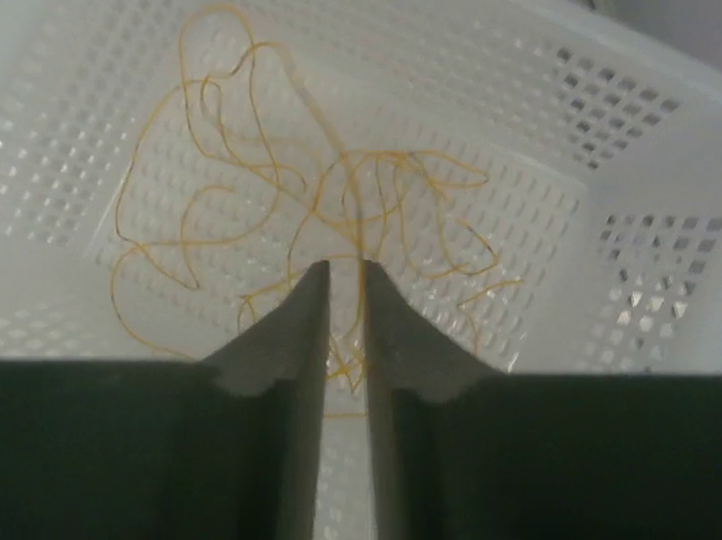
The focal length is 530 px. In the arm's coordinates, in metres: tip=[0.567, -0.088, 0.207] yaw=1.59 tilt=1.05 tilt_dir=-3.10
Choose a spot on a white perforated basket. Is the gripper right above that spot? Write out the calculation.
White perforated basket: pixel (630, 205)
Spot straight below the gripper: (361, 294)
Offset right in the picture ≈ 0.151 m
Offset up in the picture ≈ 0.046 m
Picture right, in the arm's axes = (cos(yaw), sin(yaw)) = (cos(1.59), sin(1.59)) = (-0.019, 1.000)
Picture up, in the arm's axes = (-sin(yaw), cos(yaw)) = (-1.000, -0.019)
Move = offset right × picture right + offset up × picture up = 0.151 × (-0.019, 1.000) + 0.046 × (-1.000, -0.019) = (-0.049, 0.150) m
Goal = tip + move = (0.567, -0.088) + (-0.049, 0.150) = (0.518, 0.062) m
Distance to move = √((-0.049)² + 0.150²) = 0.158 m
Lined up (within 0.02 m)? 0.158 ≥ 0.02, so no
